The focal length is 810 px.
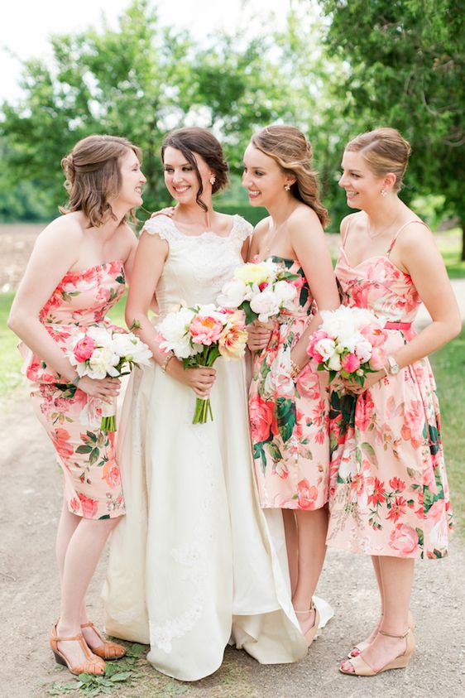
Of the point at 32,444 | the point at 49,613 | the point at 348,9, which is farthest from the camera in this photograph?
the point at 348,9

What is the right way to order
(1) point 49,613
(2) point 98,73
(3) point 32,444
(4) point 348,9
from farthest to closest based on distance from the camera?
(2) point 98,73
(4) point 348,9
(3) point 32,444
(1) point 49,613

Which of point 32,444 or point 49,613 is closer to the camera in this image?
point 49,613

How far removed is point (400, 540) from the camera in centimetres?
373

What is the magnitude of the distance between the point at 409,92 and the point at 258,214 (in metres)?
34.0

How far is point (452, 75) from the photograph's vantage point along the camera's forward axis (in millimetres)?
10234

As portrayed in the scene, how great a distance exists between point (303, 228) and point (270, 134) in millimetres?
484

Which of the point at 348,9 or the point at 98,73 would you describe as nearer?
the point at 348,9

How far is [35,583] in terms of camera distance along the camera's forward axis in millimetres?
5051

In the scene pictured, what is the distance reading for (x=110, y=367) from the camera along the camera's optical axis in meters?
3.52

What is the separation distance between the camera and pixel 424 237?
3.59 meters

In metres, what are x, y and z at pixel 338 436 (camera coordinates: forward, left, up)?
(3.89, -0.51, -0.42)

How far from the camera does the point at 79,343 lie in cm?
355

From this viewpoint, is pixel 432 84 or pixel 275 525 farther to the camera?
pixel 432 84

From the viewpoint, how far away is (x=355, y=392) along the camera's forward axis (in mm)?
3746

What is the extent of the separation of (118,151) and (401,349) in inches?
62.5

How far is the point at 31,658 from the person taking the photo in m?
4.05

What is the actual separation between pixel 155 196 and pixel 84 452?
2135 centimetres

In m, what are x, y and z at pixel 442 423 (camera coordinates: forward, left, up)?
(8.34, -2.17, -0.77)

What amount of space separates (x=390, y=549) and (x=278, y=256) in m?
1.48

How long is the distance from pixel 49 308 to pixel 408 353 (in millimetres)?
1658

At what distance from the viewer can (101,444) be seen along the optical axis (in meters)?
3.81

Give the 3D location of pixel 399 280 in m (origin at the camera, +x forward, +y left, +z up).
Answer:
(3.66, -0.76, 0.31)
